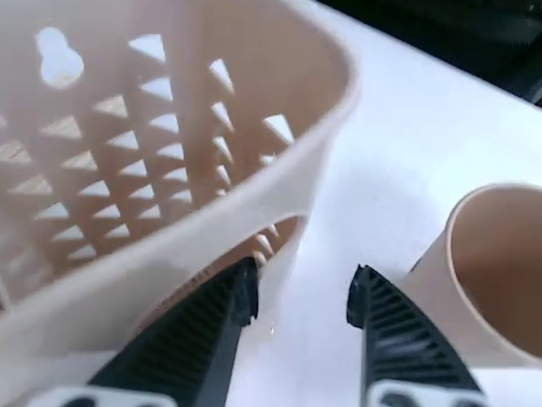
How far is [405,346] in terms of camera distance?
0.303 feet

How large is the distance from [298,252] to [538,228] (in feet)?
0.37

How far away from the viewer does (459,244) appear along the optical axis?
0.636ft

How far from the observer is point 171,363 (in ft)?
0.29

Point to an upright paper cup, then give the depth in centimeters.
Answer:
[512,266], 19.9 centimeters

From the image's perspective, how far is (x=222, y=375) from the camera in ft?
0.33

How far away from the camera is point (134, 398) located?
0.07 m

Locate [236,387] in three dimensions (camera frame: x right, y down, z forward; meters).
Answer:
(-0.016, 0.087, 0.197)

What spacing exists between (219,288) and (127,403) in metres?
0.05

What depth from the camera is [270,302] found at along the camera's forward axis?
214 mm

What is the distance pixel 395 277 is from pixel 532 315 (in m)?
0.07

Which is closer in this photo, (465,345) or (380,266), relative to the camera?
(465,345)

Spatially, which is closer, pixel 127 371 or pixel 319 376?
pixel 127 371

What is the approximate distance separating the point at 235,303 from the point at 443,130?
0.22 meters

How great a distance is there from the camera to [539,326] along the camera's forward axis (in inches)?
7.53

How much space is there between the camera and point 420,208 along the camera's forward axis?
0.824 feet

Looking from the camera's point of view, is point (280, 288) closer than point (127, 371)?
No

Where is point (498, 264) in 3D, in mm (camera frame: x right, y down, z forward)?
(110, 29, 203)
